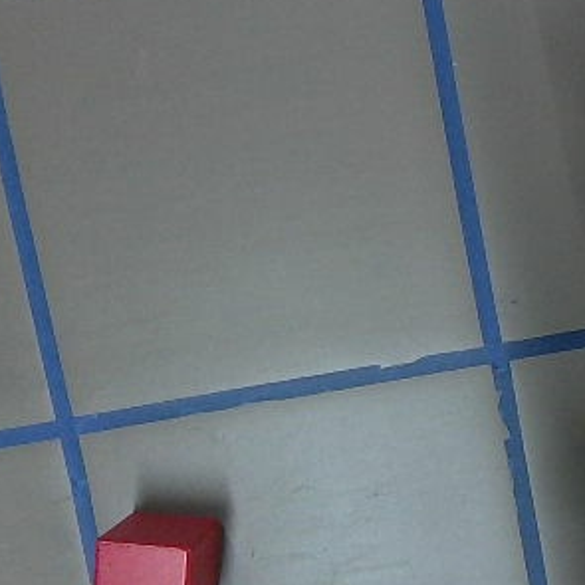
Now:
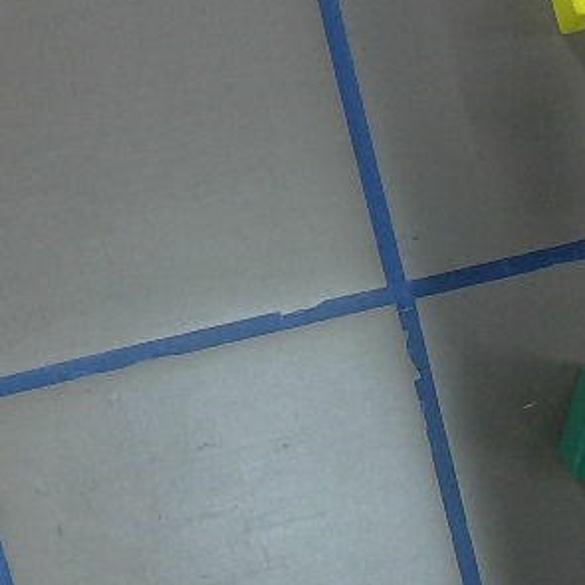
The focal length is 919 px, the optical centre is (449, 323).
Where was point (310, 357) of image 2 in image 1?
[405, 411]
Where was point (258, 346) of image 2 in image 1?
[357, 396]
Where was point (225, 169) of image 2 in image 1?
[337, 227]
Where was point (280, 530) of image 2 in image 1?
[365, 575]
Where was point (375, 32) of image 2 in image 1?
[488, 105]
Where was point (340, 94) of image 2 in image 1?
[450, 161]
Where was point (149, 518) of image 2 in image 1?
[243, 554]
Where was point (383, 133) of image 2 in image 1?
[489, 200]
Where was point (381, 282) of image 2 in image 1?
[478, 342]
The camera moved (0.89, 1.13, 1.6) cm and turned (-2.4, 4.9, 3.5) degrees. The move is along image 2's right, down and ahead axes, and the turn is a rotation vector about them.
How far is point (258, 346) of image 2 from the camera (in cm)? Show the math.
In image 1: (357, 396)
Lens distortion: small
Corrected for the turn = (357, 396) rotated by (2.4, -4.9, -3.5) degrees = (281, 366)
Shift in x = 281 - 258 = 23 px
Pixels from centre = 281 - 449 = -168 px
Depth = (focal length × move right - pixels from centre × move ahead) / shift = (919 × 0.89 - (-168) × 1.6) / 23 = (817.91 - (-268.8)) / 23 = 1086.71 / 23 = 47.2 cm
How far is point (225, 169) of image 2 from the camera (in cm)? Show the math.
In image 1: (337, 227)
Lens distortion: small
Corrected for the turn = (337, 227) rotated by (2.4, -4.9, -3.5) degrees = (248, 196)
Shift in y = 196 - 169 = 27 px
Pixels from centre = 196 - 323 = -127 px
Depth = (focal length × move down - pixels from centre × move ahead) / shift = (919 × 1.13 - (-127) × 1.6) / 27 = (1038.47 - (-203.2)) / 27 = 1241.67 / 27 = 46.0 cm
